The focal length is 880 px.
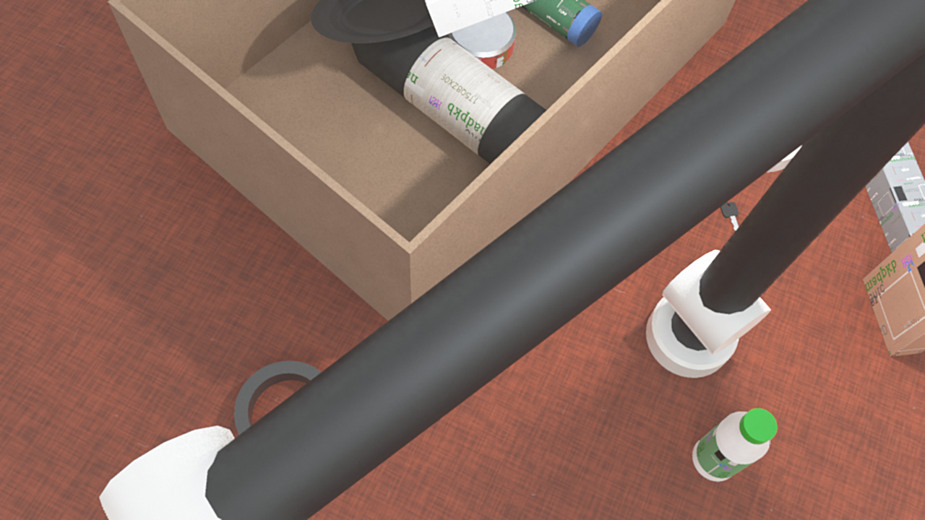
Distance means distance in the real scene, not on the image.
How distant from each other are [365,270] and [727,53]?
57.7 cm

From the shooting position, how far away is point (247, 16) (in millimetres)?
1022

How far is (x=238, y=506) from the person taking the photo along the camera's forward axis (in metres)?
0.412

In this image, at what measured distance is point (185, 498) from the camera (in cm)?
41.3

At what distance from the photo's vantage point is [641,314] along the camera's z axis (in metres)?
0.974

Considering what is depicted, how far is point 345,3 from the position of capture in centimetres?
101.2

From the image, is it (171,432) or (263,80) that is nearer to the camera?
(171,432)

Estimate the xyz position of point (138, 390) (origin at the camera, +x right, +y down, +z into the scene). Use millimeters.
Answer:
(-337, 136, 914)

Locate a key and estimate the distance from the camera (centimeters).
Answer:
(730, 213), 103.0 centimeters

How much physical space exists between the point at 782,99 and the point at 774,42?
0.098 feet

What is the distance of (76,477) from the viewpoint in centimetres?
87.4

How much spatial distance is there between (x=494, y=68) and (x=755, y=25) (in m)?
0.355

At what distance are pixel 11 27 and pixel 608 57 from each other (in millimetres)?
759

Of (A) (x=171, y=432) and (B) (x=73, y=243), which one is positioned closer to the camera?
(A) (x=171, y=432)

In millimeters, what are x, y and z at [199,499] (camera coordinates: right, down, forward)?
(-124, 113, 414)

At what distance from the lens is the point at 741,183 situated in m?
0.413

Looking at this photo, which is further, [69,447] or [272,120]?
[272,120]

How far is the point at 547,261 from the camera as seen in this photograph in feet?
1.328
